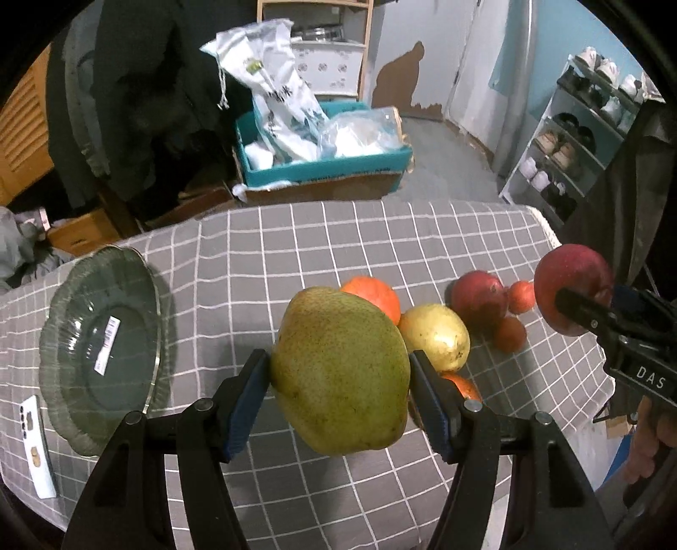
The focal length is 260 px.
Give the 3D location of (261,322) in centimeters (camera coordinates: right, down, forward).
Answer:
(-7.5, 3.6, 24.8)

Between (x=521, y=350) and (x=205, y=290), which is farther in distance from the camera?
(x=521, y=350)

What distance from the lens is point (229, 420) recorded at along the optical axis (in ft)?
0.22

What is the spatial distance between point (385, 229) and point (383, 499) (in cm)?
31.3

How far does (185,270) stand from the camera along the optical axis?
262 mm

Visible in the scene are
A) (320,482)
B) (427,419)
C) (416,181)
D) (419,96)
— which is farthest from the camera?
(419,96)

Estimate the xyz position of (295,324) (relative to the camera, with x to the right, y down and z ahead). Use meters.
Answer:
(-0.017, 0.016, 0.102)

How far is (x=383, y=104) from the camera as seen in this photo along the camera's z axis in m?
1.37

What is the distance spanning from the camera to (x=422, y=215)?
13.62 inches

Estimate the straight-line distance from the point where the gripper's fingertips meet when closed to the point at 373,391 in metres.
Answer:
0.05

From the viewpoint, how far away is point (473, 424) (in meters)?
0.06

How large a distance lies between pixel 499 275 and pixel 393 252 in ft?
0.57

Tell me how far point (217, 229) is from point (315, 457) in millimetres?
273

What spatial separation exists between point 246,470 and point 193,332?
138 millimetres

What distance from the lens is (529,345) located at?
11.00 inches

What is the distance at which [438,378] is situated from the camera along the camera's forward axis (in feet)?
0.29

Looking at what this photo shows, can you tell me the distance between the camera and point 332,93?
0.58 meters

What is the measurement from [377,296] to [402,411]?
0.485 feet

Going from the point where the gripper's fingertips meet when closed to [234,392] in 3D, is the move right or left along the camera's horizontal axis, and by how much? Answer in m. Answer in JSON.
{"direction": "left", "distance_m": 0.034}

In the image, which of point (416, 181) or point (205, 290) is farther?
point (416, 181)

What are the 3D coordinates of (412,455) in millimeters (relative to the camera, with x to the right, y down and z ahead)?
(72, 161, 200)

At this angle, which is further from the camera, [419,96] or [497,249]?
[419,96]

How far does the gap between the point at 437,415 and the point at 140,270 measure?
0.952 ft

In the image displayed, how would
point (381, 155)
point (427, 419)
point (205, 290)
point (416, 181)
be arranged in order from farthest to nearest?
point (416, 181) > point (381, 155) > point (205, 290) > point (427, 419)

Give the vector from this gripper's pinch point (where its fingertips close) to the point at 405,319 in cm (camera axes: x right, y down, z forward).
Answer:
(6.6, -0.2, 10.7)

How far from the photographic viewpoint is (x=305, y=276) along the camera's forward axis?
290 millimetres

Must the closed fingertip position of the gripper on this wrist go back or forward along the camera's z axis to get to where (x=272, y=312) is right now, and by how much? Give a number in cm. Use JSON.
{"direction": "forward", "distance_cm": 12.7}
